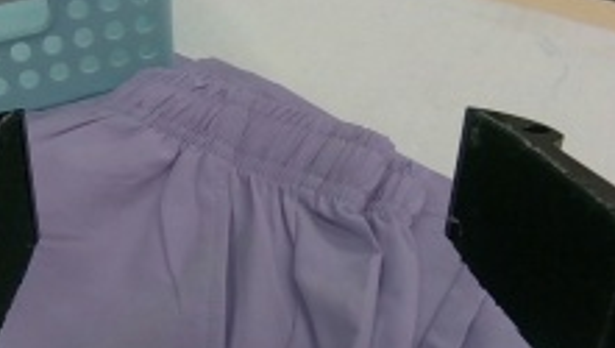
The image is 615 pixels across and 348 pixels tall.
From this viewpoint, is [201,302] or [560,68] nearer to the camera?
[201,302]

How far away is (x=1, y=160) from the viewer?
9.1cm

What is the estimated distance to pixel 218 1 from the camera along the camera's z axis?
0.385m

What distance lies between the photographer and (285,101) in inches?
10.95

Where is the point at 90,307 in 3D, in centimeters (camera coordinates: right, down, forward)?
(-7.7, 4.8, 20.5)

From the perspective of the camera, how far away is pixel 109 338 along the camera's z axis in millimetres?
191

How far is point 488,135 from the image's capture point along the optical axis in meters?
0.109

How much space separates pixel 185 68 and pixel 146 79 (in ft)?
0.072

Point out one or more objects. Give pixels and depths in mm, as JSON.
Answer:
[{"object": "shorts", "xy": [232, 293], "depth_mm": 203}]

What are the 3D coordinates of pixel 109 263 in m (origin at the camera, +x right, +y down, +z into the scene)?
(-0.075, 0.034, 0.221)

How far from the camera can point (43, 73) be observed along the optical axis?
268 millimetres

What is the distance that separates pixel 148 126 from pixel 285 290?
95mm

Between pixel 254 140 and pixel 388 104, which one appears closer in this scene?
pixel 254 140

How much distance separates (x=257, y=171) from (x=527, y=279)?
0.153 meters

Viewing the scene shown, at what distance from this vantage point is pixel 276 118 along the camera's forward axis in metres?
0.256

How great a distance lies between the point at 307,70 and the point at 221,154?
0.105 metres

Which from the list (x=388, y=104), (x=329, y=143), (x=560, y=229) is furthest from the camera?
(x=388, y=104)

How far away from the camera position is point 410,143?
0.296 m
